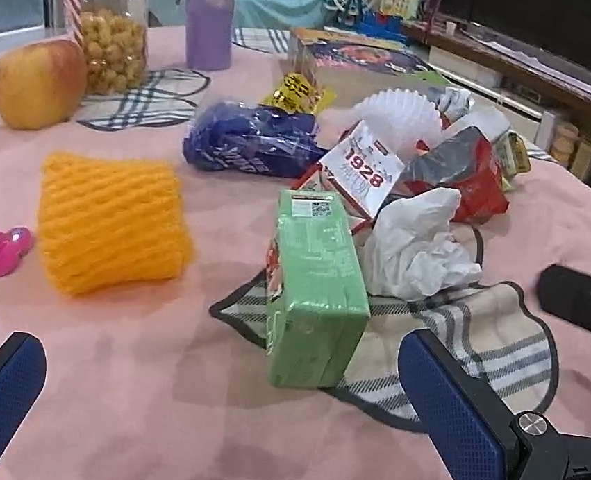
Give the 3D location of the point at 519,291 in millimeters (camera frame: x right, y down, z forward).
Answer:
(137, 32, 233)

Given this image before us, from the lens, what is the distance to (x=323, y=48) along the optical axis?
48.9cm

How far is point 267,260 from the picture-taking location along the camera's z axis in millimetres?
214

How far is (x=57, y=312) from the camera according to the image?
0.580 ft

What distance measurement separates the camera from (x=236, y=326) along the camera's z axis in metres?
0.193

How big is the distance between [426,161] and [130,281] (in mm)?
202

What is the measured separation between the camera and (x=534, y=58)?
4.353 ft

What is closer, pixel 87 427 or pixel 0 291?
pixel 87 427

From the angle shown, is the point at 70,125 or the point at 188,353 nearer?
the point at 188,353

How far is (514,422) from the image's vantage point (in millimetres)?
74

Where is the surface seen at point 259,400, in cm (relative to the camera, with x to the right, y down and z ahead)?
(-1.3, 6.5, 16.4)

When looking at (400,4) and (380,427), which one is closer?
(380,427)

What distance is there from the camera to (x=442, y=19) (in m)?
1.569

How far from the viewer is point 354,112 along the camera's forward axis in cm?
31.0

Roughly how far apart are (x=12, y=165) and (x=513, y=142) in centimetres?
43.3

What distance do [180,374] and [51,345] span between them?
0.196 ft

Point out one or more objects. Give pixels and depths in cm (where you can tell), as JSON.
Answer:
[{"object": "blue bag", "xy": [247, 144], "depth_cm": 27.8}, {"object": "orange foam net", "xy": [112, 227]}, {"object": "plaid mat", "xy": [469, 359]}, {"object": "pink cloth", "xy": [171, 449], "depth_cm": 13.9}, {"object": "red wrapper", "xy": [469, 172], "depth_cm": 25.8}, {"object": "snack jar", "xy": [108, 26], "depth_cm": 38.2}]

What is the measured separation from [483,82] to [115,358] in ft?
5.412
